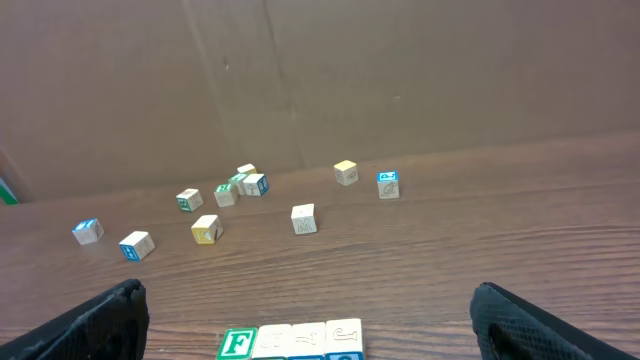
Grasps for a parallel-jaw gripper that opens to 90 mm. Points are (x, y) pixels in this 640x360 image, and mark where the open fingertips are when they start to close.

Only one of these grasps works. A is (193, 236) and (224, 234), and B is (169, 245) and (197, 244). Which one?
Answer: A

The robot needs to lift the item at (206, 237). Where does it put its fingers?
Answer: [[192, 247], [228, 222]]

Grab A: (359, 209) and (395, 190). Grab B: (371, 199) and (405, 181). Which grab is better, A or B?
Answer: B

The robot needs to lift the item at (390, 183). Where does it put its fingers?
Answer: [[373, 191], [406, 188]]

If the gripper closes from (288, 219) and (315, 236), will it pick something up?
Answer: Yes

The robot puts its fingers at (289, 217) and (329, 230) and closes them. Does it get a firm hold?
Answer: Yes

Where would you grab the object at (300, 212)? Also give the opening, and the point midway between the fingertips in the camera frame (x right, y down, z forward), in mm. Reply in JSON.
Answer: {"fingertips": [[289, 227], [324, 221]], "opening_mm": 51, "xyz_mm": [-15, 65, 457]}

